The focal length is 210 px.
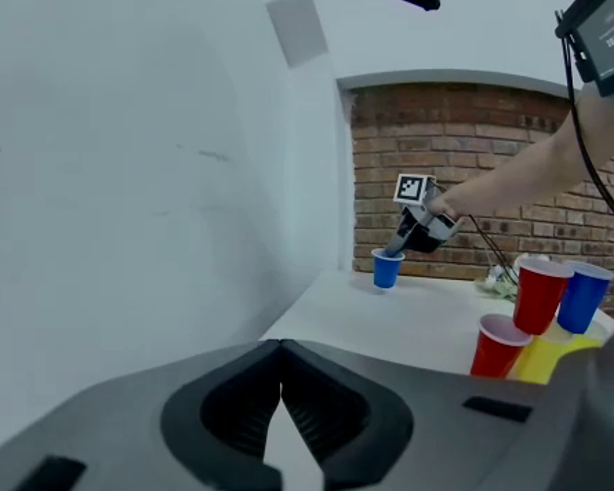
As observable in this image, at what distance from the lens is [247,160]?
1.381 feet

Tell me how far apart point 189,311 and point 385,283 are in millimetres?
416

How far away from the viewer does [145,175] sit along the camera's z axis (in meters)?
0.21

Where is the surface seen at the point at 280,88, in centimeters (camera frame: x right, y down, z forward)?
(-6.9, -49.1, 55.2)

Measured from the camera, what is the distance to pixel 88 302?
5.87 inches

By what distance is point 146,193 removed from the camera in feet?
0.71

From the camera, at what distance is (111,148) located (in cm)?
16.3

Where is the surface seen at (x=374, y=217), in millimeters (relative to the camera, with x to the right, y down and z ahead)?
(267, -110, 806)

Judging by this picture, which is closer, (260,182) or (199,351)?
(199,351)

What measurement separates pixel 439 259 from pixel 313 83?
78.0 centimetres

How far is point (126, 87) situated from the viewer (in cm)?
16.1

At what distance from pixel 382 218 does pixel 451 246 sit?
287 mm

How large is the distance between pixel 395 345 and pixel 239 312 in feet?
0.98

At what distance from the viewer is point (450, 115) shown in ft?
2.11

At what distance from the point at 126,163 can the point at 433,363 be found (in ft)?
1.60

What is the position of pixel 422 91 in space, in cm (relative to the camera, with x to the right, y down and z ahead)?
(46.6, -58.4, 65.3)

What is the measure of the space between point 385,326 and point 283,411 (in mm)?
241

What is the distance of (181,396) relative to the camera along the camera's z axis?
0.05m

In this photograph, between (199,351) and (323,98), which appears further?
(323,98)

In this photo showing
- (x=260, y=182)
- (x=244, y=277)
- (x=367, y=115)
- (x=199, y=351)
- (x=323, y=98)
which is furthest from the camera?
(x=367, y=115)

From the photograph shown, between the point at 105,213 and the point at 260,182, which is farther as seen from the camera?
the point at 260,182

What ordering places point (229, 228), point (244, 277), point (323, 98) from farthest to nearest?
point (323, 98) → point (244, 277) → point (229, 228)

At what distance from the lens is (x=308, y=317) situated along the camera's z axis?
39.2 centimetres
